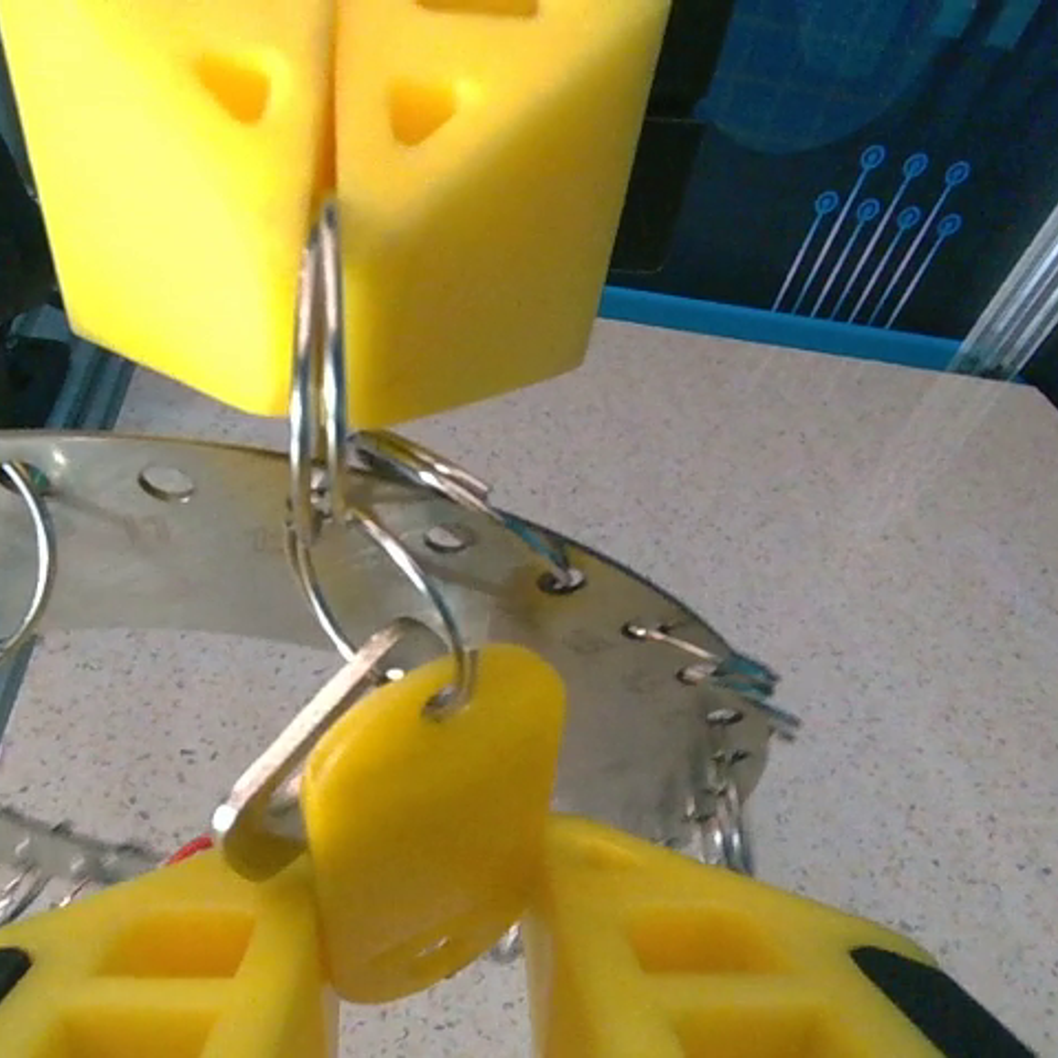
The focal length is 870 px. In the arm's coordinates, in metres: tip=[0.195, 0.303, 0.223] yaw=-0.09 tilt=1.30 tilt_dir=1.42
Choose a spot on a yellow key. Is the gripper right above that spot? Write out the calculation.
Yellow key: at (430, 825)
Spot straight below the gripper: (432, 858)
Gap right in the picture ≈ -0.004 m
Gap up in the picture ≈ -0.008 m (measured in the arm's xy plane; from this camera angle, the point appears above the landing spot)
Picture right, in the arm's axes = (cos(yaw), sin(yaw)) = (cos(-0.09), sin(-0.09)) = (0.996, -0.090)
Picture up, in the arm's axes = (-sin(yaw), cos(yaw)) = (0.090, 0.996)
Move = gap right · picture right + gap up · picture up = -0.004 · (0.996, -0.090) + (-0.008) · (0.090, 0.996) = (-0.005, -0.008) m
New position = tip + move = (0.195, 0.303) + (-0.005, -0.008) = (0.190, 0.295) m
Length of the move = √((-0.005)² + (-0.008)²) = 0.009 m
Lined up (within 0.02 m)? 0.009 < 0.02, so yes
